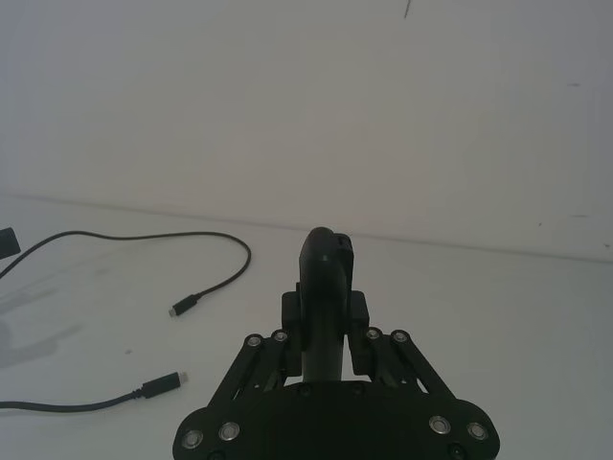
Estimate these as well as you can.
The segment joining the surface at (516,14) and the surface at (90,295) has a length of 61.3 centimetres.
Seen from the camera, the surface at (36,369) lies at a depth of 35.8 centimetres.
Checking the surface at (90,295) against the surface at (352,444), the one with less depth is the surface at (352,444).
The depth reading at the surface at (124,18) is 51.2 centimetres.
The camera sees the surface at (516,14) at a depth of 44.8 centimetres.
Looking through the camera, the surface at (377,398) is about 11.1 centimetres away.
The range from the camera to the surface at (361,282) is 49.8 centimetres.
